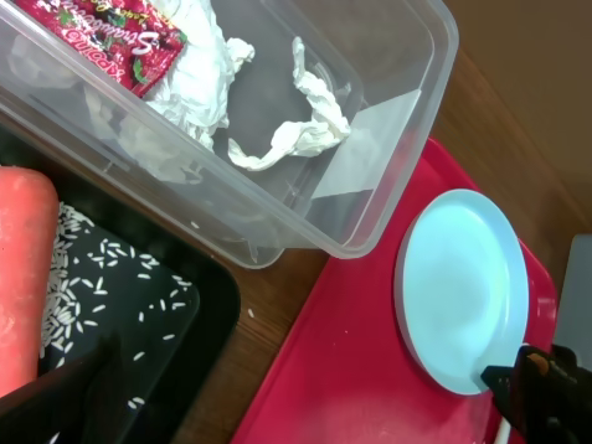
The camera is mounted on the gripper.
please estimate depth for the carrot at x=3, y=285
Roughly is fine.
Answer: approximately 17 centimeters
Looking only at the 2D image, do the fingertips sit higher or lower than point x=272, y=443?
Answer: higher
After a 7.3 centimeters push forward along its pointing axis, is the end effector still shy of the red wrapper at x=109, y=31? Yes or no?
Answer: yes
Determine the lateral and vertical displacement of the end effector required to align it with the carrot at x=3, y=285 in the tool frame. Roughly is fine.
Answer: left by 14 centimeters / down by 3 centimeters
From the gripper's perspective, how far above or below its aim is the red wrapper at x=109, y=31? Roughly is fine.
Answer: up by 7 centimeters
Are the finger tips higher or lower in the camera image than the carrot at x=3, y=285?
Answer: lower
